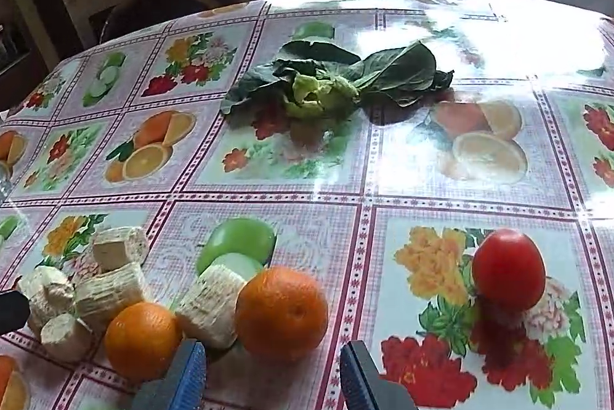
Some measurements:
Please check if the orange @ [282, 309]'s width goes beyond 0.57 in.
Yep

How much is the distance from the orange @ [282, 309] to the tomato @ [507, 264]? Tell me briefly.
The distance separating the orange @ [282, 309] and the tomato @ [507, 264] is roughly 3.5 in.

